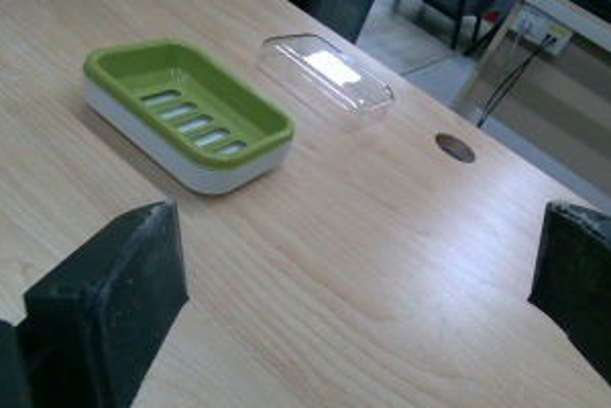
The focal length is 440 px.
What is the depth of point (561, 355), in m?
0.300
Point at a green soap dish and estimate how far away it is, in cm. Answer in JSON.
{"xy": [214, 133], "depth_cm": 31.9}
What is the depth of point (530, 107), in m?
1.433
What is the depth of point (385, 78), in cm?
53.3
